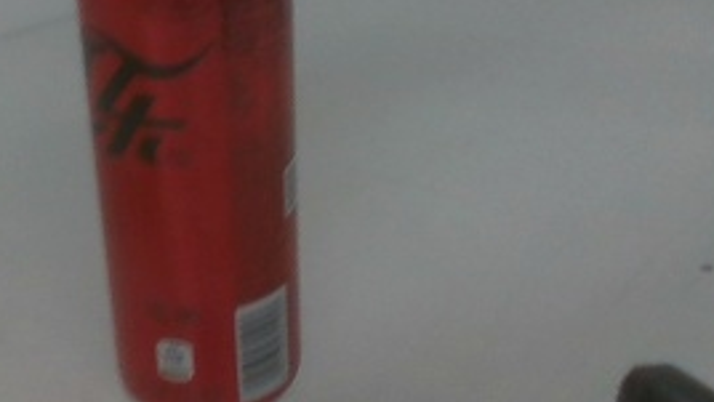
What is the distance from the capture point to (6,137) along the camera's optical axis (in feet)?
1.719

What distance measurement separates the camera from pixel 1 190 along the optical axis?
19.16 inches

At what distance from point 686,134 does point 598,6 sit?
0.135 metres

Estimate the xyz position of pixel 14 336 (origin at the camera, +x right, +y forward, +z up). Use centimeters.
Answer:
(-11.6, 40.3, -4.7)

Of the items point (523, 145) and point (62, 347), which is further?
point (523, 145)

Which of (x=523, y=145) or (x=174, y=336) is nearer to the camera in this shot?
(x=174, y=336)

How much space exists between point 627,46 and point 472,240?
7.18 inches

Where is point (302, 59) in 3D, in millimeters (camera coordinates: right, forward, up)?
(-27, 592, 69)

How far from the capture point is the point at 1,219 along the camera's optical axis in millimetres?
467

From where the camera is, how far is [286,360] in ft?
1.202

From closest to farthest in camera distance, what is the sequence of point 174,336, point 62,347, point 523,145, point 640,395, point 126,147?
point 640,395 → point 126,147 → point 174,336 → point 62,347 → point 523,145

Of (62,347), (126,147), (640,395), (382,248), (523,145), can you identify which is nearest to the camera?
(640,395)

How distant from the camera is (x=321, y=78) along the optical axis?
0.576m

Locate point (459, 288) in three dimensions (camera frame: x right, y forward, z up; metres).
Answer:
(0.035, 0.434, -0.031)

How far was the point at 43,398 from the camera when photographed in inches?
14.85

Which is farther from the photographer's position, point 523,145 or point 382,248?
point 523,145

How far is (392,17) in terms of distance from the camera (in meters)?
0.632

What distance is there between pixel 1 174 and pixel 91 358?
0.446 feet

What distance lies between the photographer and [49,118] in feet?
1.770

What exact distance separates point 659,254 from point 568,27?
0.197 m

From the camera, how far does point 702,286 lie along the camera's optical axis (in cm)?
43.0

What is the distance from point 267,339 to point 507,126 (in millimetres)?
214

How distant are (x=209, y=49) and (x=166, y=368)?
10.5cm
